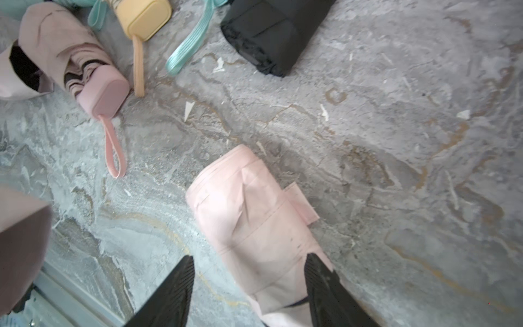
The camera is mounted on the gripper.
### By how much should the gripper move forward to bring its tips level with the pleated pink umbrella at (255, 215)? A rough figure will do. Answer in a sentence.
Ignoring sideways offset, the pleated pink umbrella is ahead of the fingertips along the gripper's axis by 3 cm.

